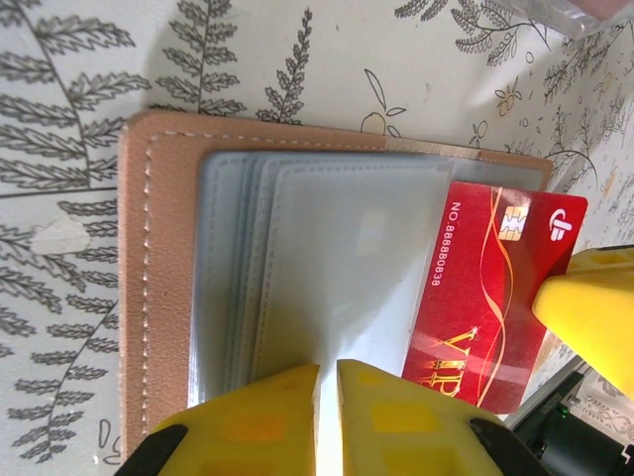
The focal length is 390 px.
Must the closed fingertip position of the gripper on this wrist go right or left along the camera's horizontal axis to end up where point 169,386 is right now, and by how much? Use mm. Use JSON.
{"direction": "left", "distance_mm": 32}

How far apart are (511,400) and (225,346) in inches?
4.85

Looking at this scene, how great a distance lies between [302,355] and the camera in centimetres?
8.9

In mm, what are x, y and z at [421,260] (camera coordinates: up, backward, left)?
(-6, -107, -28)

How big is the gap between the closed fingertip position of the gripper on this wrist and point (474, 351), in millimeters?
65

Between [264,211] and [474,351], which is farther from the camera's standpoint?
[474,351]

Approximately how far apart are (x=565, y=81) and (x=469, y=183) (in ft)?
0.278

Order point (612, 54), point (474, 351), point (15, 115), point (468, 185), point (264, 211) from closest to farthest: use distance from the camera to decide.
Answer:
1. point (15, 115)
2. point (264, 211)
3. point (468, 185)
4. point (474, 351)
5. point (612, 54)

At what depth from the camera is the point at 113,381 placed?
73 millimetres

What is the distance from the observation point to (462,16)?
9.9 cm

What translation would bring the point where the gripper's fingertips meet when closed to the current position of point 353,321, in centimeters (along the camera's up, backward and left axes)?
(1.4, -0.2, -0.6)

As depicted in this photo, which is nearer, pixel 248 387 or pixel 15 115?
pixel 15 115

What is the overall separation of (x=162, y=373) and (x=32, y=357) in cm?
2.1

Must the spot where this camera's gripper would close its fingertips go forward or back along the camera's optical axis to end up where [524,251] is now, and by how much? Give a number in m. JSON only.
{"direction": "forward", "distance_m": 0.031}

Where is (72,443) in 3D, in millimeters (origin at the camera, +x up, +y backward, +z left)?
(-39, -72, 47)

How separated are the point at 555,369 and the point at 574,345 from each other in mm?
301

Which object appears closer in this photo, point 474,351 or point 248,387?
point 248,387

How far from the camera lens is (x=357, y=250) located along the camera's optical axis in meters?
0.088

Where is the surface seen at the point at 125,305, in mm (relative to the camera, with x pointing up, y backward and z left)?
(-11, -66, 33)

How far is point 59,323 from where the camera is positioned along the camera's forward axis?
6.3cm

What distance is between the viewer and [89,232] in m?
0.061

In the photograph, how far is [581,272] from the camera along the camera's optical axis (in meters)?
0.132

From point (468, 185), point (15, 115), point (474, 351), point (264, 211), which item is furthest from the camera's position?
point (474, 351)

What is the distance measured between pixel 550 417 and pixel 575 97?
349mm

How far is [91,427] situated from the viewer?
0.073m

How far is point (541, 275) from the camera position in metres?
0.130

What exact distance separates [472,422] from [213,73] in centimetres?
7.1
